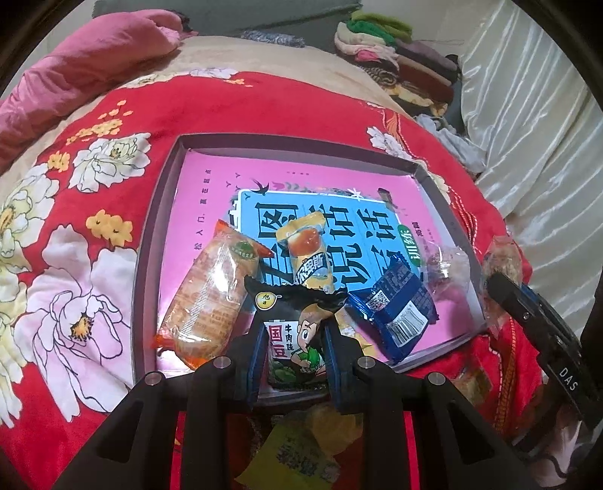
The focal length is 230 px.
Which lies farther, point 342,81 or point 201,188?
point 342,81

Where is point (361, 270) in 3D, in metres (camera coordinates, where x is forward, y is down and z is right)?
(0.188, 0.010, 0.054)

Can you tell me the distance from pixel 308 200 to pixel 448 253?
0.469 ft

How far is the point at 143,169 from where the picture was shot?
0.179 metres

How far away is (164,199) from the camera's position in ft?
0.523

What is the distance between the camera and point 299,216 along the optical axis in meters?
0.203

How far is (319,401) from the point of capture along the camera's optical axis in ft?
0.351

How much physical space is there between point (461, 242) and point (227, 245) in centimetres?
24.8

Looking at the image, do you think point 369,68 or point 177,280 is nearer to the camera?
point 177,280

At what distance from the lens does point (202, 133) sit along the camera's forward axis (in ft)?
0.634

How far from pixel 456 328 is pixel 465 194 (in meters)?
0.280

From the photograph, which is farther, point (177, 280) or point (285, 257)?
point (285, 257)

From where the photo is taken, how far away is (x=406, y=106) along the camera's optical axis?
1.205 meters

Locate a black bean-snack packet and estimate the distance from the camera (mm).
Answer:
[292, 328], 100 mm

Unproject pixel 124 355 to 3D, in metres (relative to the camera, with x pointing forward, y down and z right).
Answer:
(0.111, 0.063, -0.112)

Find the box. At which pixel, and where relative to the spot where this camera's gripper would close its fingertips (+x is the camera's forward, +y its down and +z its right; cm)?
(443, 210), offset (11.4, -9.4, 18.3)

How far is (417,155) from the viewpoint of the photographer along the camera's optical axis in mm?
378

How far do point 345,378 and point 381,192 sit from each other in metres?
0.233

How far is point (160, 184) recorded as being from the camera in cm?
15.3
